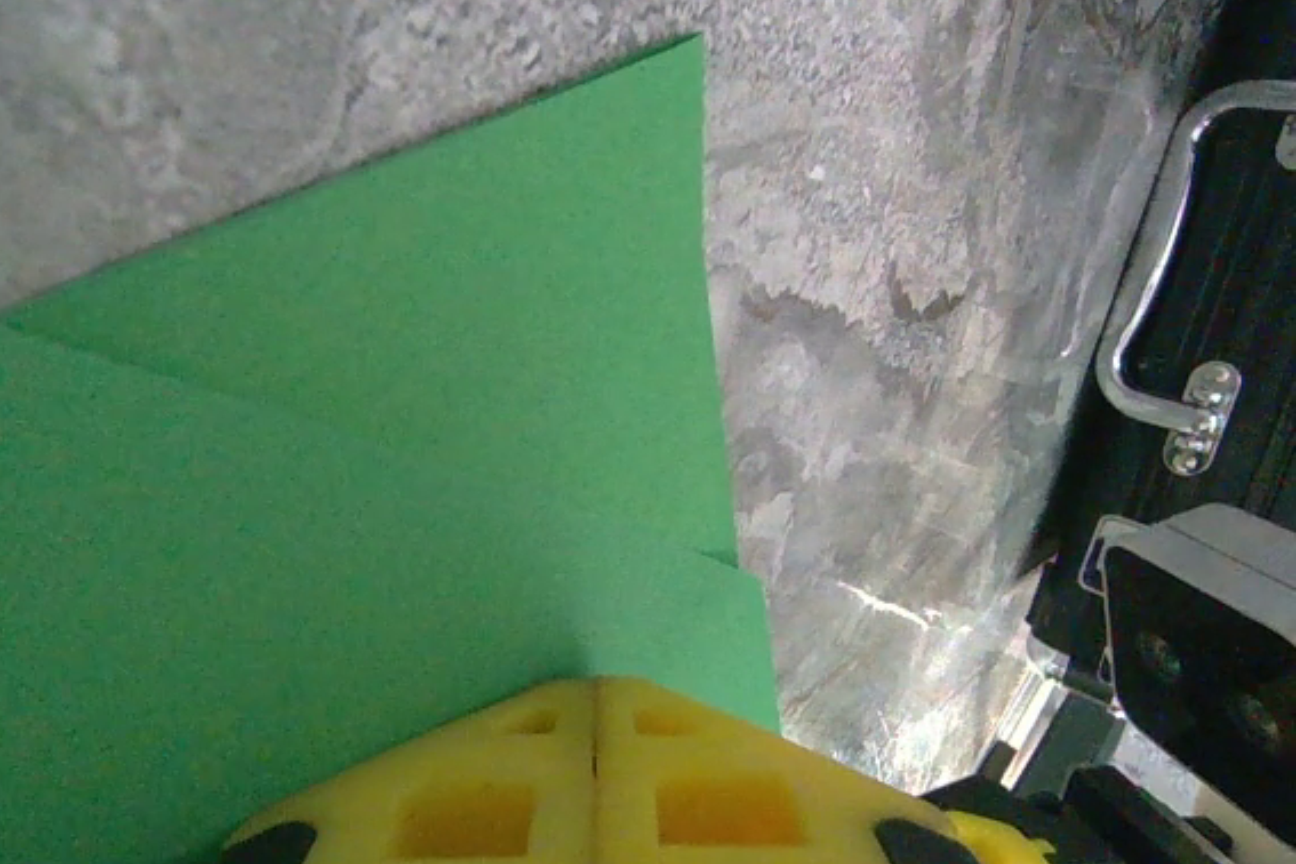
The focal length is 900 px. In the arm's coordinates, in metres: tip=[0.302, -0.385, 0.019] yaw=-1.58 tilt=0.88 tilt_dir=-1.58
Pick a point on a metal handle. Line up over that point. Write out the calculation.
Metal handle: pixel (1141, 282)
Going straight down, the gripper lands at: (564, 714)
Error right in the image ≈ 0.266 m
Error up in the image ≈ -0.019 m (measured parallel to the ground, though from here the point appears above the landing spot)
Image right, in the arm's axes = (cos(yaw), sin(yaw)) = (cos(-1.58), sin(-1.58)) = (-0.009, -1.000)
Image up, in the arm's axes = (-sin(yaw), cos(yaw)) = (1.000, -0.009)
Move = error right × image right + error up × image up = 0.266 × (-0.009, -1.000) + (-0.019) × (1.000, -0.009) = (-0.021, -0.266) m
Goal = tip + move = (0.302, -0.385) + (-0.021, -0.266) = (0.281, -0.651) m
Length of the move = √((-0.021)² + (-0.266)²) = 0.267 m
Lined up already (within 0.02 m)? 0.267 ≥ 0.02, so no
